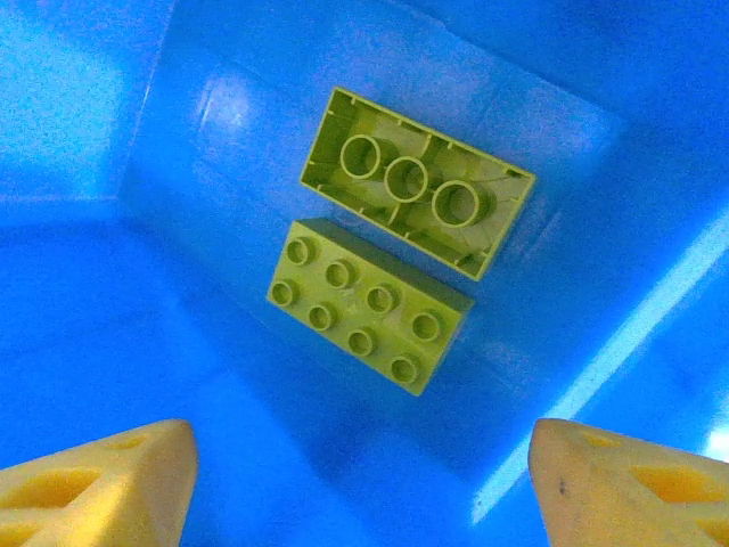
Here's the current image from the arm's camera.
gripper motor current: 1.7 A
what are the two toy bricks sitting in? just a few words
inside a blue bin

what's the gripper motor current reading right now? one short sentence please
the gripper motor current is 1.7 A.

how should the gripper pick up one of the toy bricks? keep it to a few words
grip it across its narrower sides

In terms of depth, which comes first from the camera: the spot at (678, 496) or the container seen at (91, 285)?
The spot at (678, 496) sits closer.

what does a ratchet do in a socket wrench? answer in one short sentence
it lets the handle swing back freely while turning the fastener in only one direction.

What is the Euclidean distance between the spot at (678, 496) and the container seen at (91, 285) in millimetres? A rough figure will do.
I get 176 millimeters.

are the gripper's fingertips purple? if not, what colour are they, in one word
yellow

